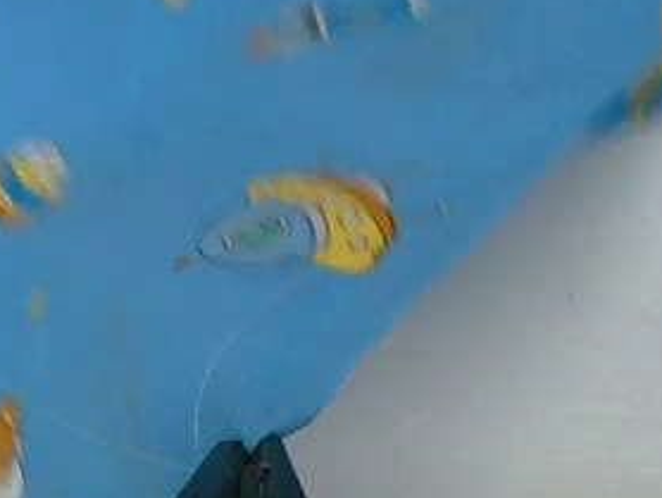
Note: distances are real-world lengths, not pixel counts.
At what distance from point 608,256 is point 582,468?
78mm

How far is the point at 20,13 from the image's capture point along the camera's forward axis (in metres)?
0.398

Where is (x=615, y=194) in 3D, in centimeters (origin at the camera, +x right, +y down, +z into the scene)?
(10.3, -1.9, 34.9)

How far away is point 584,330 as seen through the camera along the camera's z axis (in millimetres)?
349

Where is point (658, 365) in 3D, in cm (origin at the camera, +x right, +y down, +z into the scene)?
(11.7, 4.2, 34.0)

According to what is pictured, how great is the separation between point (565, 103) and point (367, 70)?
69 mm

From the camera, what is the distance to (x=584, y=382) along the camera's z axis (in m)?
0.347

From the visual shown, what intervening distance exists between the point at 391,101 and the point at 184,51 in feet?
0.294

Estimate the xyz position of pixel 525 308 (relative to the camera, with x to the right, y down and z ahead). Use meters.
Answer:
(0.072, 0.023, 0.355)

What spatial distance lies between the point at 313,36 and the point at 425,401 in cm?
14.3

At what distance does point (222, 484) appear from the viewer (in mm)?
118

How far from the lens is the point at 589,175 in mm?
352

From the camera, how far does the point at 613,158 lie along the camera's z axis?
1.150ft

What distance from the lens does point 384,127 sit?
0.332 meters

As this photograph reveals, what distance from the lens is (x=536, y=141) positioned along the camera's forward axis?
32.1 centimetres

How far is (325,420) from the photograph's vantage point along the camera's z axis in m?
0.374

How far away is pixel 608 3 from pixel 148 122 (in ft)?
0.563

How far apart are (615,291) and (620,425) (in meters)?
0.048
